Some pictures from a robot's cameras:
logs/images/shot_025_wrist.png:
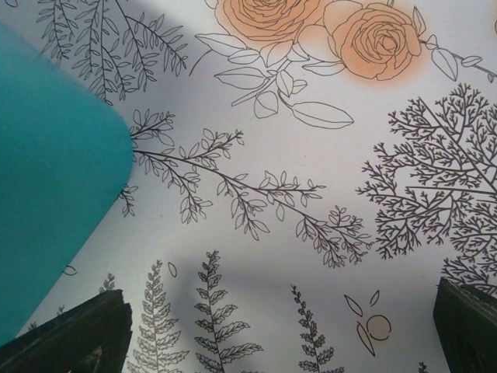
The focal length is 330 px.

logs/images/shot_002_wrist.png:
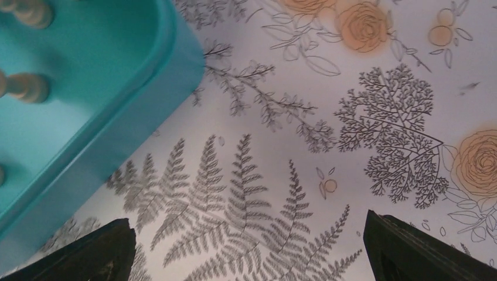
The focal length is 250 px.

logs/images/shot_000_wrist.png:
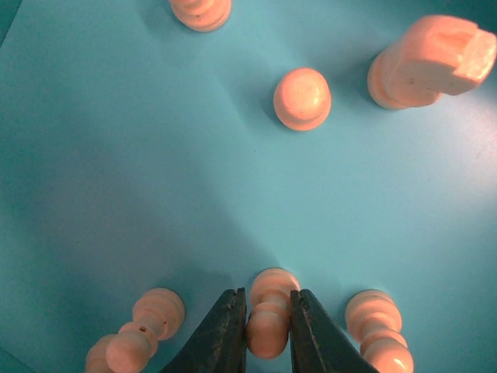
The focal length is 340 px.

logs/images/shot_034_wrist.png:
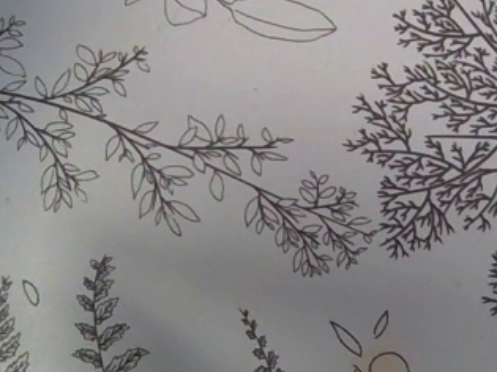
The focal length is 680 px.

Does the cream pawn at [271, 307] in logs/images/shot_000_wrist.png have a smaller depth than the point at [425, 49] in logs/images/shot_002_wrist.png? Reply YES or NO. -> YES
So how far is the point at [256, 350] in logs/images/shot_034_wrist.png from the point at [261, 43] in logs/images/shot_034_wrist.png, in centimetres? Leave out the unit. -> 5.7
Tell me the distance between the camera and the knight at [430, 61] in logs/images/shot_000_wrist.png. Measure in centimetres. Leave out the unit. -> 5.7
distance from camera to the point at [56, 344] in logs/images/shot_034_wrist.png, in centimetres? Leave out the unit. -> 12.8
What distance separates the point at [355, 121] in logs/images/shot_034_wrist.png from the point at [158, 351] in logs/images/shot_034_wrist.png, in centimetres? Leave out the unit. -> 5.6
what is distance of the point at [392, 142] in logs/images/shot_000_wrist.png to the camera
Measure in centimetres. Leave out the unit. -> 9.4
